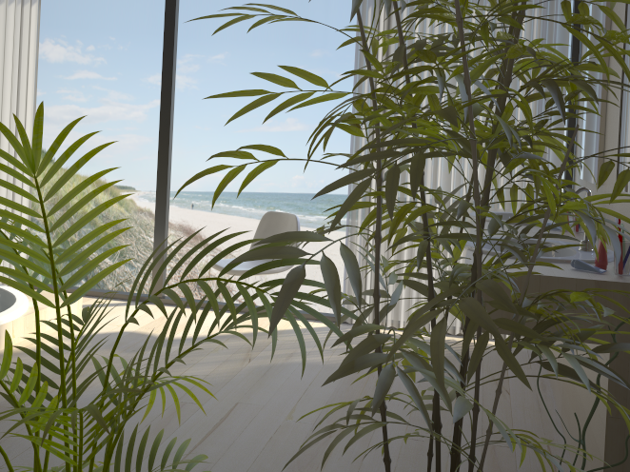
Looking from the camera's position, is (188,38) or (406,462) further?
(188,38)

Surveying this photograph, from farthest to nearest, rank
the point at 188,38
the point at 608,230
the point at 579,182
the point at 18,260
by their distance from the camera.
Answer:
the point at 188,38
the point at 579,182
the point at 18,260
the point at 608,230

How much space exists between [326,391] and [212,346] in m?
0.86

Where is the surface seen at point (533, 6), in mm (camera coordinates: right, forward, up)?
(305, 1170, 321)

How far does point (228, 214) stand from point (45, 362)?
14.0m

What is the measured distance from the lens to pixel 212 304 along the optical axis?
1.32 meters

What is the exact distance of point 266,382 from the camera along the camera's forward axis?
3.92m

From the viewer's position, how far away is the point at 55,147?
126 centimetres

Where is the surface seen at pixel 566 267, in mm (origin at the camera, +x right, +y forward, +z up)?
(747, 2592, -90)

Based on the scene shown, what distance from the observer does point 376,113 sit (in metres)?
1.21

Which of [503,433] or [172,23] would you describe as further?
[172,23]

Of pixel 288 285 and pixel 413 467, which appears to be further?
pixel 413 467

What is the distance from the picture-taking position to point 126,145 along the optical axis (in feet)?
49.3

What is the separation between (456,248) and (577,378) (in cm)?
27

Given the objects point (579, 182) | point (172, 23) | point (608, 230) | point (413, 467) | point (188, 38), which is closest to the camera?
point (608, 230)

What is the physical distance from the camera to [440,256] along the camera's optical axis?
1450mm

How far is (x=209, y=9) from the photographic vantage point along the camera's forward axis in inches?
594

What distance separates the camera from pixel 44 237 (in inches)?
575

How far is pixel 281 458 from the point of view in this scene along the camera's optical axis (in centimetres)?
305

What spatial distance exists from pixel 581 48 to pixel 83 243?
13.1ft

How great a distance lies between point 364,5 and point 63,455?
3.93 metres

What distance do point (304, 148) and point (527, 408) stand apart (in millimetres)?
11971

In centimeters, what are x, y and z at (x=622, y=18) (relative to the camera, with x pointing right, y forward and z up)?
(120, 329, 85)
